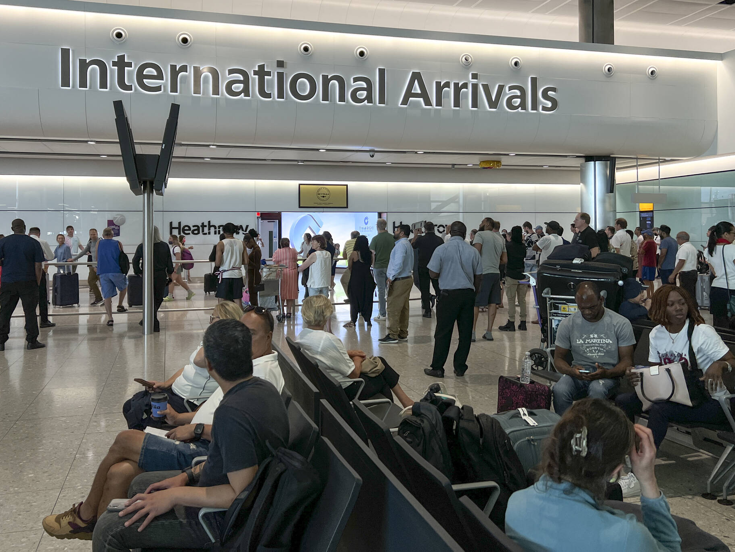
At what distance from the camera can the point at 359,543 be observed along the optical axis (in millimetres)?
2148

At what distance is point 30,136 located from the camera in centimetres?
1275

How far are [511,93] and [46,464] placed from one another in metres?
13.4

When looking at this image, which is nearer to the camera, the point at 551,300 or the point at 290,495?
the point at 290,495

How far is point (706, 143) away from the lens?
16.6 metres

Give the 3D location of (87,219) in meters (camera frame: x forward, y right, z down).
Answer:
(19.84, -8.80, -1.78)

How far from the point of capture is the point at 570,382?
4.40 meters

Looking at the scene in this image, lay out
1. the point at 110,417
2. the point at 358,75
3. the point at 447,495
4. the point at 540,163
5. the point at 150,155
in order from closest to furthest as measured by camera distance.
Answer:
the point at 447,495
the point at 110,417
the point at 150,155
the point at 358,75
the point at 540,163

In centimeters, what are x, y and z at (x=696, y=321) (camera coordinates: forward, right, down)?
(402, 206, 28)

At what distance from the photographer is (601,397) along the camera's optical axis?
422 cm

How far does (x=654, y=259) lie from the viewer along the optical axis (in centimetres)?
1379

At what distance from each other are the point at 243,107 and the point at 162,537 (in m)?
12.1

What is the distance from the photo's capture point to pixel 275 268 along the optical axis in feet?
38.5

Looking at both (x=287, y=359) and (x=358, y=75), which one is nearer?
(x=287, y=359)

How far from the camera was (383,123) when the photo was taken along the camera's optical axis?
566 inches

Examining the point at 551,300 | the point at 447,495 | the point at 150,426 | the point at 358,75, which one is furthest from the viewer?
the point at 358,75

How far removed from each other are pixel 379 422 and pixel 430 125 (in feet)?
42.4

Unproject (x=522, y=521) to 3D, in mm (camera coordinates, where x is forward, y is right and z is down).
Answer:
(1710, 416, 656)

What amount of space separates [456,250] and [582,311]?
267 centimetres

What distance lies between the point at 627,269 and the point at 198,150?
42.5ft

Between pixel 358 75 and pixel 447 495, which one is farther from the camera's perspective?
pixel 358 75

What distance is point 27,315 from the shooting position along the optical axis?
342 inches

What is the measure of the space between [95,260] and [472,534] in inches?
586
